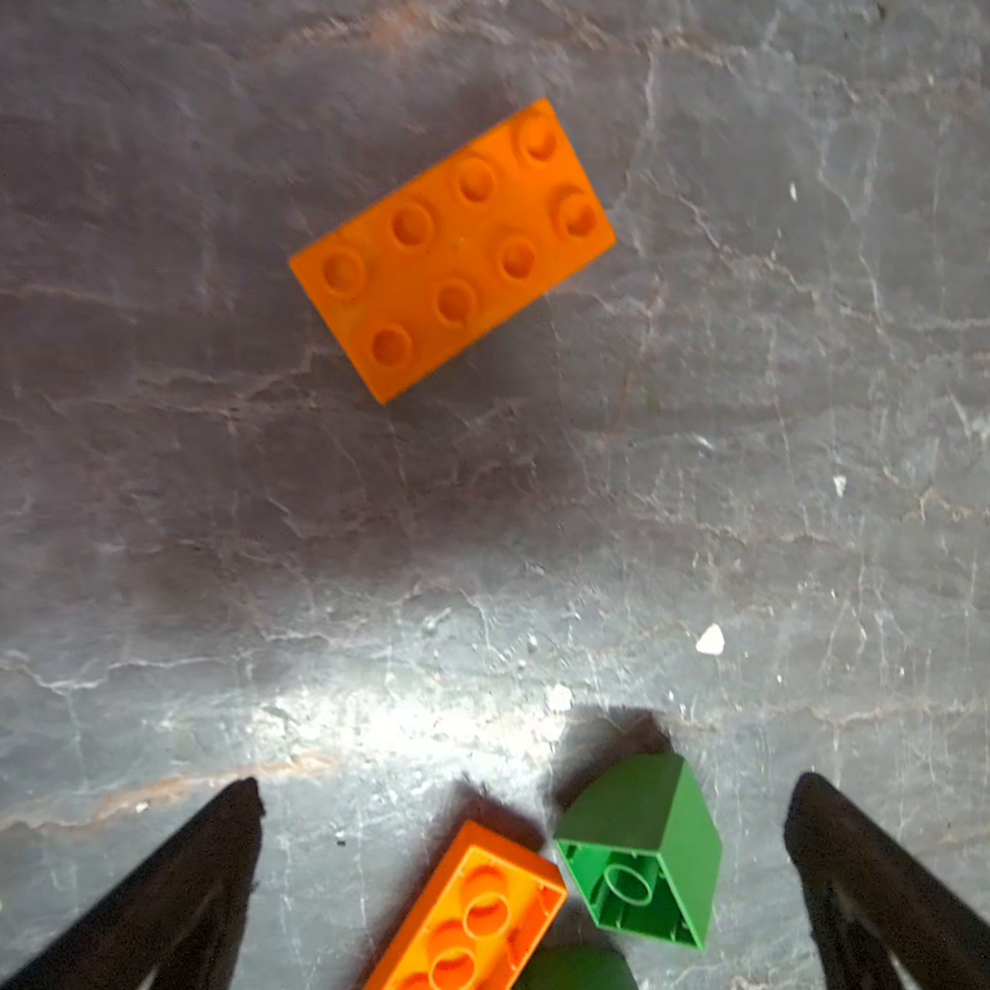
To move the view from the green brick near (638, 833) over to the orange lego near (445, 259), should the camera pan right or left?
[1] right
[2] left
-> 2
If the gripper ignored the item closer to the image's bottom edge, which of the orange lego near (445, 259) or the green brick near (638, 833) would it pick?
[1] the green brick
[2] the orange lego
-> 2
